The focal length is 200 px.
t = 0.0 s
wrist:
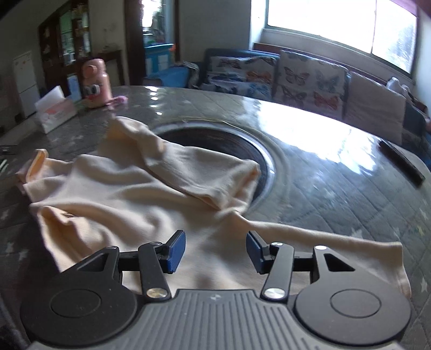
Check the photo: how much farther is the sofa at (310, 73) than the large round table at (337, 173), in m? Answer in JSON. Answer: {"result_m": 1.01}
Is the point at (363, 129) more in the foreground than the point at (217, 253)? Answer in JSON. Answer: {"result": false}
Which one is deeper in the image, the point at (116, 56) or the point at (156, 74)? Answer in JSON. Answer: {"result": "point at (116, 56)"}
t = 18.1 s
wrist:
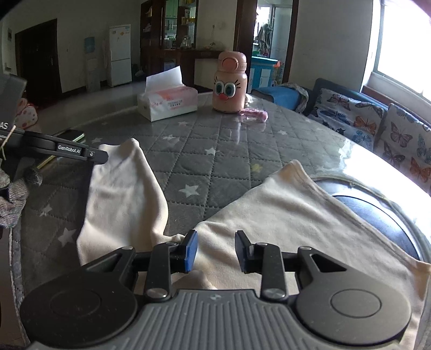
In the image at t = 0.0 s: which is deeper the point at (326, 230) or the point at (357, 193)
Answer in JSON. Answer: {"result": "point at (357, 193)"}
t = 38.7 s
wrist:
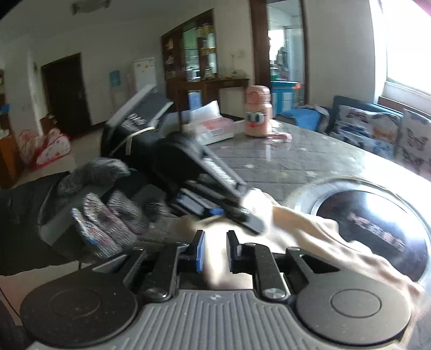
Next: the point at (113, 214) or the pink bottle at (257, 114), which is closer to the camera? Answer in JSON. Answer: {"result": "point at (113, 214)"}
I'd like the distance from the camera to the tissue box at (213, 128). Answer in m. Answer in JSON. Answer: {"result_m": 0.52}
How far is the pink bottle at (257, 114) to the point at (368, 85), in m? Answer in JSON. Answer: {"result_m": 1.70}
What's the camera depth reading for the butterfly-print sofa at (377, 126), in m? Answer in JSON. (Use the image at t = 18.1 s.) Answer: {"result_m": 1.14}
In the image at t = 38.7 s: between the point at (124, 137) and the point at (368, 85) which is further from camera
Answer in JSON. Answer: {"result": "point at (368, 85)"}
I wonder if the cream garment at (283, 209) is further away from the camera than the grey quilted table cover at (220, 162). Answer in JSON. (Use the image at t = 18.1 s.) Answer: {"result": false}
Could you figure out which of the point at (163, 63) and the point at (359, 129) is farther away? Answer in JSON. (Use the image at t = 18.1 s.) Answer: {"result": "point at (163, 63)"}
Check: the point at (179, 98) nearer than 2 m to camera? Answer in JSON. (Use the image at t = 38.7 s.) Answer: {"result": false}
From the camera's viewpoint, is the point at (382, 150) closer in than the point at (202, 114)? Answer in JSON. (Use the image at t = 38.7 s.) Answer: {"result": false}
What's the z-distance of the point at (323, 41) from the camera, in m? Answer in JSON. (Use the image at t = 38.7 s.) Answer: {"result_m": 1.42}
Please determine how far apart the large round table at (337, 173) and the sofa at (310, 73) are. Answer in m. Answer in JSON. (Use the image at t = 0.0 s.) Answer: {"result_m": 1.47}
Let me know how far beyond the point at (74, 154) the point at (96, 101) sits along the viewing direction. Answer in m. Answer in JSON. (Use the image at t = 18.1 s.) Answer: {"result_m": 2.68}
